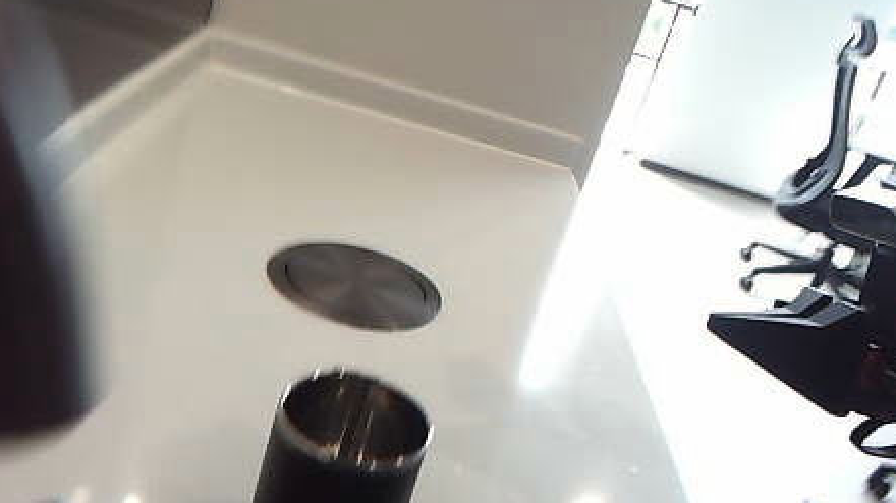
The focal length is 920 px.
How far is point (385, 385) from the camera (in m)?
0.54
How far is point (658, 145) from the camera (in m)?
4.26
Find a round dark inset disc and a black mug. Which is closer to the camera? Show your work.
Round dark inset disc: pixel (361, 288), depth ≈ 87.0 cm
Black mug: pixel (351, 436), depth ≈ 53.8 cm
Depths: 53.8 < 87.0
Answer: black mug
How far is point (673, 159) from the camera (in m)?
4.29
